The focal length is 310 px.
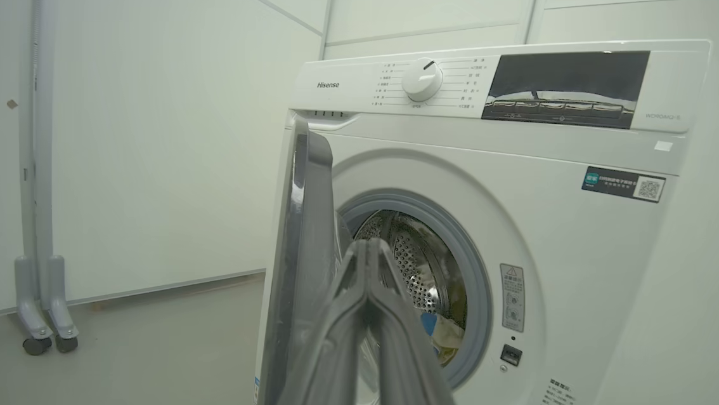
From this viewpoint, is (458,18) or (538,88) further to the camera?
(458,18)

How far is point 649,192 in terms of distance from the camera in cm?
27.8

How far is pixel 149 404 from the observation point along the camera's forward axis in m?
0.78

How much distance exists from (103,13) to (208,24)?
1.037 feet

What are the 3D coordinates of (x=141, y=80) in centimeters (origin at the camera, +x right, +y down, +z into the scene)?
(-72.7, -40.7, 105.6)

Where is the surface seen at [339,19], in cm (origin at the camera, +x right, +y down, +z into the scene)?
(-9.0, -82.3, 142.0)

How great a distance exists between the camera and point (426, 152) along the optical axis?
406 mm

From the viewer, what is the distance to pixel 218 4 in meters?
1.16

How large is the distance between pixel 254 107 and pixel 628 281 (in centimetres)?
137.3

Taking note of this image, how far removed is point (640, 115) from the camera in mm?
270

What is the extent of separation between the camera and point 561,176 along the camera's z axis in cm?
32.5

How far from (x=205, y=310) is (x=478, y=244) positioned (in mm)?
1219

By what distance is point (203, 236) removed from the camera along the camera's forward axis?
134.9 centimetres

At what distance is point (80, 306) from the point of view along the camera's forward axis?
1.15m

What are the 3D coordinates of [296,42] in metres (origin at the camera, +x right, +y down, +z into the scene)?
(-0.282, -0.715, 1.419)

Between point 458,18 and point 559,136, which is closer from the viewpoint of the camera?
point 559,136

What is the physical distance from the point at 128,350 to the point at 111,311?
0.896 feet

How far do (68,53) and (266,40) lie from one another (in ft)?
2.17

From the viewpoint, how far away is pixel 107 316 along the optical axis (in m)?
1.12

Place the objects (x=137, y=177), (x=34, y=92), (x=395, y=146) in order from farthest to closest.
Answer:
(x=137, y=177), (x=34, y=92), (x=395, y=146)

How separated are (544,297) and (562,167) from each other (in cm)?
14.5

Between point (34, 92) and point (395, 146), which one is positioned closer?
point (395, 146)

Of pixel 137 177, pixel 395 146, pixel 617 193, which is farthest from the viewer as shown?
pixel 137 177
